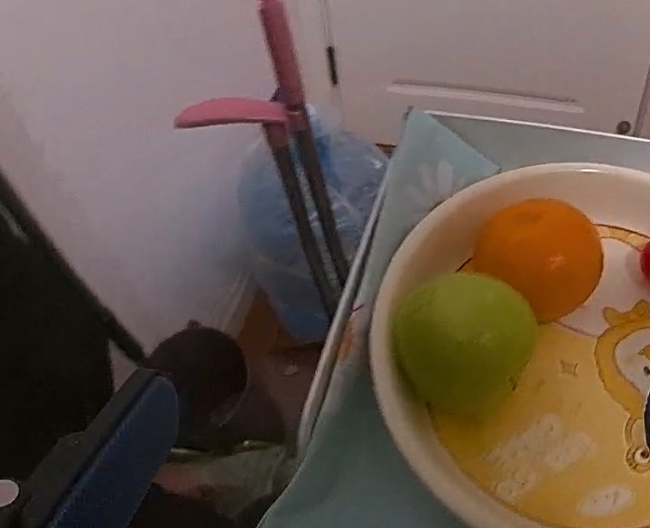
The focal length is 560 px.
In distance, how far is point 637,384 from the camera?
0.699 feet

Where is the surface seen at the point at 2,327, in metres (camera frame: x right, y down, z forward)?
(-0.240, 0.050, 0.360)

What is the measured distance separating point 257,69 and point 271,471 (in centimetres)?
76.5

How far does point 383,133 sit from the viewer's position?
143.1cm

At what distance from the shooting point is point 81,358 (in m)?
0.467

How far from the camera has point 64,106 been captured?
24.07 inches

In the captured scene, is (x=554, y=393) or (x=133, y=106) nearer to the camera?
(x=554, y=393)

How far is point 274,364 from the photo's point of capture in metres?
1.087

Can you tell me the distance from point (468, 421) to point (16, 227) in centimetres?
36.3

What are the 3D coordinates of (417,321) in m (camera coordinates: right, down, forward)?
(0.034, 0.021, 0.202)

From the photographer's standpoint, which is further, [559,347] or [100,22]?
[100,22]

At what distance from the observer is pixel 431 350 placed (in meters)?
0.197

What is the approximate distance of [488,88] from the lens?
1215 mm

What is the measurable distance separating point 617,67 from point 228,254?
36.52 inches

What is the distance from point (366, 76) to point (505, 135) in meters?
1.082

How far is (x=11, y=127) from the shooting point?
537 millimetres

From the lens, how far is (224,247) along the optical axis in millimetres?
1071

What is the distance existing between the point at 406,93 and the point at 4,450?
1.203 metres

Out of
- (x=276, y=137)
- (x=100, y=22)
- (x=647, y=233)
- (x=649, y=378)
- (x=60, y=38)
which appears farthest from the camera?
(x=100, y=22)

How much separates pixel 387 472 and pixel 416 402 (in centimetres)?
3.2

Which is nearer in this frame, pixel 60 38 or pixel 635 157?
pixel 635 157

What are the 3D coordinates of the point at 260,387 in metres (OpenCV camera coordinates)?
(-0.113, 0.210, 0.931)

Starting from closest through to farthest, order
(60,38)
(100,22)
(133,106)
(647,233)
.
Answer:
(647,233)
(60,38)
(100,22)
(133,106)
